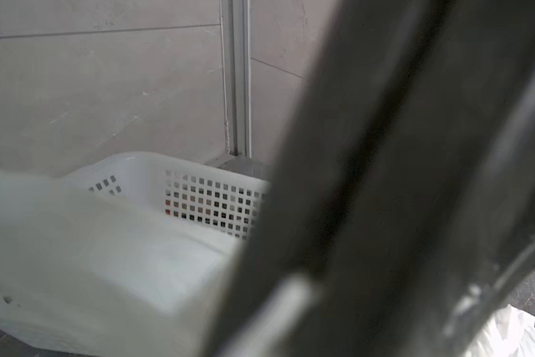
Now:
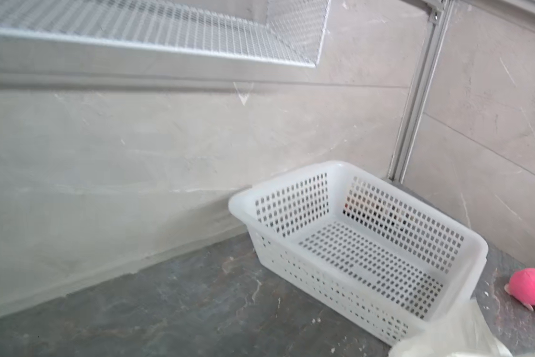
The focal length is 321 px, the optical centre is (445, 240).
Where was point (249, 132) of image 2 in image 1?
out of view
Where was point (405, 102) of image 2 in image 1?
[219, 46]
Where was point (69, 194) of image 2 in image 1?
out of view
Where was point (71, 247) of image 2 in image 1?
out of view
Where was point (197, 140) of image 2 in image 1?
out of view
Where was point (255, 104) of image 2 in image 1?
out of view
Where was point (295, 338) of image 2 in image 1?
out of view
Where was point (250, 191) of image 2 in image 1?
out of view
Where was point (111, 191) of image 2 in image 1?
out of view
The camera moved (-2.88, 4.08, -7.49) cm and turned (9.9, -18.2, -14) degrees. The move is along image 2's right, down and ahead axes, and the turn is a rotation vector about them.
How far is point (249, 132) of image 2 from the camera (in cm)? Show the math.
Same point in image 1: out of view, so can't triangulate
Estimated depth ≈ 52.1 cm
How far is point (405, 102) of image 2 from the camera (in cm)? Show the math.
Same point in image 1: (219, 46)
Lens distortion: small, but non-square pixels can throw off triangulation
Estimated depth ≈ 86.1 cm
